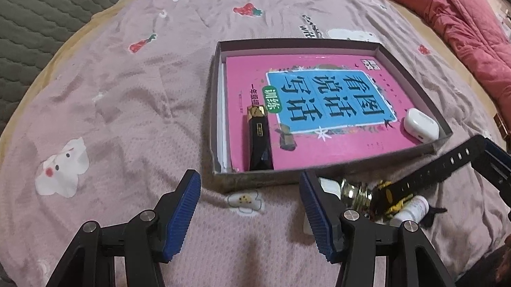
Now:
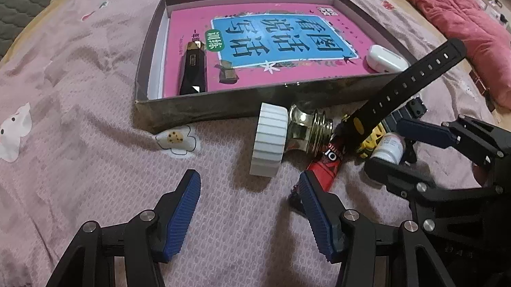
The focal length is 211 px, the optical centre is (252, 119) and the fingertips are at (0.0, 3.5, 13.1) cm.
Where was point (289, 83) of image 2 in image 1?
[344, 162]
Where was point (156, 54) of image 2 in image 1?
[218, 111]
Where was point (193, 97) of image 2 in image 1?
[265, 173]
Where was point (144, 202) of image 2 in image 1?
[216, 252]
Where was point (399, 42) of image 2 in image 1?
[432, 102]
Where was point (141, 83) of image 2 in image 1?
[214, 150]
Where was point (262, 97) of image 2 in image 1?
[319, 172]
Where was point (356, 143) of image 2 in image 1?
[385, 208]
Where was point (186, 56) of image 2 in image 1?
[253, 123]
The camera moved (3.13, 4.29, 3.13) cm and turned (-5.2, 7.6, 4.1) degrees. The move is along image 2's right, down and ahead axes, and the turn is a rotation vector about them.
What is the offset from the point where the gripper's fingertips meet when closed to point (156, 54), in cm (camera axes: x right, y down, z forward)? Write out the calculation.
Match in image 1: (218, 111)
Lens distortion: too large to triangulate
Estimated depth ≈ 20.0 cm
Right of the camera ≈ -10.2 cm
Down from the camera ≈ -7.0 cm
From the fingertips = (right, down, depth) - fingertips = (-10.2, -7.0, 20.0) - (0.0, 3.5, 13.1) = (-10.2, -10.5, 6.9) cm
Between the fingers? no
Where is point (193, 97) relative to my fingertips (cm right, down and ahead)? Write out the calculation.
Match in image 1: (265, 173)
Lens distortion: small
Corrected for the turn = (265, 173) rotated by (5.2, -7.6, -4.1) degrees = (240, 153)
Shift in y = 153 - 97 = 56 px
Pixels from centre = 153 - 119 = 34 px
Depth = (focal length · move down - pixels from centre · move ahead) / shift = (211 · 4.29 - 34 · 3.13) / 56 = (905.19 - 106.42) / 56 = 798.77 / 56 = 14.3 cm
Right of the camera = (x - centre x) · depth / focal length = (193 - 252) · 14.3 / 211 = -4.0 cm
Down from the camera = (y - centre y) · depth / focal length = (97 - 119) · 14.3 / 211 = -1.5 cm
From the fingertips = (right, down, depth) - fingertips = (-4.0, -1.5, 14.3) - (0.0, 3.5, 13.1) = (-4.0, -5.0, 1.2) cm
Between the fingers? no
